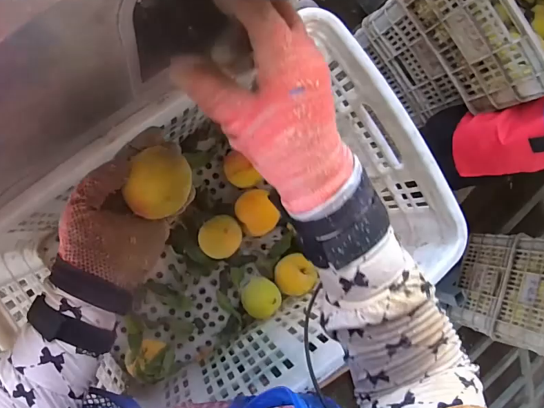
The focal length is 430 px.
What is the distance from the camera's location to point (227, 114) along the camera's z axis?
250 millimetres

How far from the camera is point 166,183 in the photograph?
0.324 meters

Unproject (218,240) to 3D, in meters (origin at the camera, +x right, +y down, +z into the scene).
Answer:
(-0.083, 0.058, 0.662)

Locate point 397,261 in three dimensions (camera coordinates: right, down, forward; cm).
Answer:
(9.3, 4.1, 30.0)

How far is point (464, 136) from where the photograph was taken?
877mm

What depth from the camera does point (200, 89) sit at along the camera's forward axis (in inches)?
9.69

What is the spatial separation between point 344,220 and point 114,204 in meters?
0.182

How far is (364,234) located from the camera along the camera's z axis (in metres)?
0.280

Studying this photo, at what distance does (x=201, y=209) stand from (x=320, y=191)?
0.432 meters

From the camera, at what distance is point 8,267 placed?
0.465 meters

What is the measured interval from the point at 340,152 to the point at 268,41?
0.085 meters

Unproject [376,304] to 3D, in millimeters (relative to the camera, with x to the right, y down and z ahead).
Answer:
(77, 70, 293)

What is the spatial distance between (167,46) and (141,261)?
0.189 meters

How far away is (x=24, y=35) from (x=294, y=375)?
439 mm

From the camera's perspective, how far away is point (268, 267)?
2.346 ft

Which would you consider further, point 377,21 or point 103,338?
point 377,21

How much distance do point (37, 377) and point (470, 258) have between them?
1620 millimetres

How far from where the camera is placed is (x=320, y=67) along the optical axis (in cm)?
24.6

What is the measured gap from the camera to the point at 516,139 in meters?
0.777
